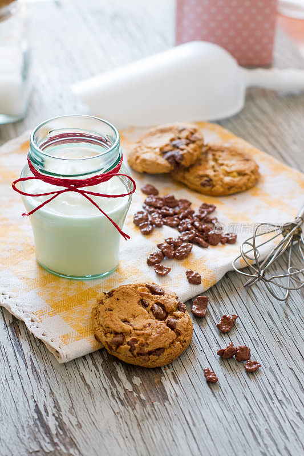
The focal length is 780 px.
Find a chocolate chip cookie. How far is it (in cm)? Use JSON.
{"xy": [142, 324], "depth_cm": 50.7}
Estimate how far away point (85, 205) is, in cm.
52.4
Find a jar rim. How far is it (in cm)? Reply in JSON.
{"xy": [67, 116], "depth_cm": 54.5}
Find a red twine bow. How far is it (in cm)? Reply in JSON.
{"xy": [75, 188], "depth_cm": 50.9}
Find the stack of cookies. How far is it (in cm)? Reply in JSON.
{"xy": [194, 160], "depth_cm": 66.7}
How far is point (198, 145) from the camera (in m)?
0.674
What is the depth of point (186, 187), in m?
0.675
